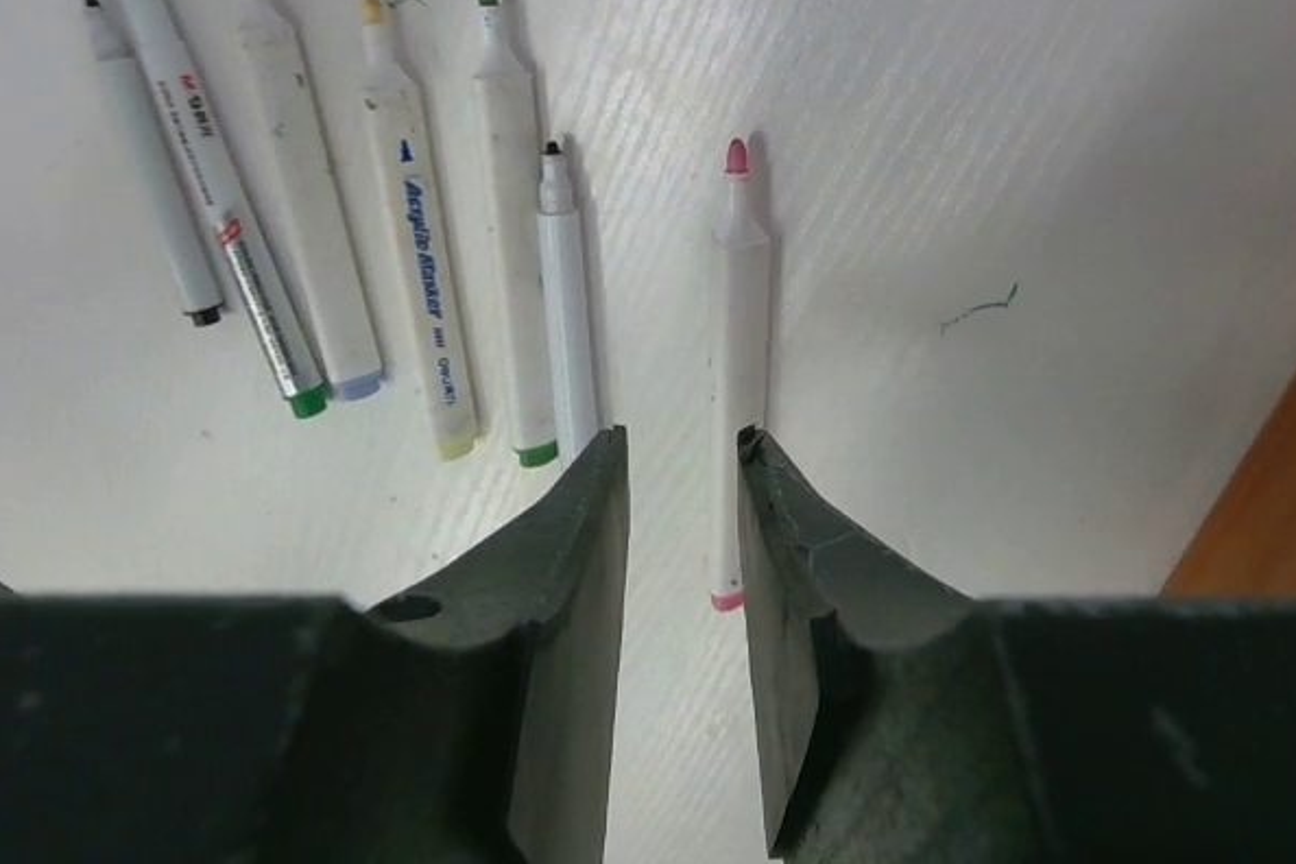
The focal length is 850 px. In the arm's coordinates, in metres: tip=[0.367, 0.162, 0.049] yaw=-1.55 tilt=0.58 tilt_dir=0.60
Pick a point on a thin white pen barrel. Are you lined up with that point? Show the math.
Thin white pen barrel: at (123, 84)
Going straight down, the gripper lands at: (744, 354)
Error right in the image ~ -0.163 m
Error up in the image ~ 0.050 m
Image right, in the arm's axes = (cos(yaw), sin(yaw)) = (cos(-1.55), sin(-1.55)) = (0.021, -1.000)
Image up, in the arm's axes = (-sin(yaw), cos(yaw)) = (1.000, 0.021)
Move = error right * image right + error up * image up = -0.163 * (0.021, -1.000) + 0.050 * (1.000, 0.021) = (0.047, 0.164) m
New position = tip + move = (0.367, 0.162) + (0.047, 0.164) = (0.414, 0.326) m
Distance to move = sqrt(0.047**2 + 0.164**2) = 0.171 m
Lined up (within 0.02 m)? 0.171 >= 0.02, so no
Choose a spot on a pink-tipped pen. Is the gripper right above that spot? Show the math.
Pink-tipped pen: at (734, 166)
Going straight down, the gripper lands at: (744, 354)
Error right in the image ~ -0.002 m
Error up in the image ~ 0.040 m
Image right, in the arm's axes = (cos(yaw), sin(yaw)) = (cos(-1.55), sin(-1.55)) = (0.021, -1.000)
Image up, in the arm's axes = (-sin(yaw), cos(yaw)) = (1.000, 0.021)
Move = error right * image right + error up * image up = -0.002 * (0.021, -1.000) + 0.040 * (1.000, 0.021) = (0.040, 0.003) m
New position = tip + move = (0.367, 0.162) + (0.040, 0.003) = (0.407, 0.165) m
Distance to move = sqrt(0.040**2 + 0.003**2) = 0.040 m
Lined up (within 0.02 m)? 0.040 >= 0.02, so no
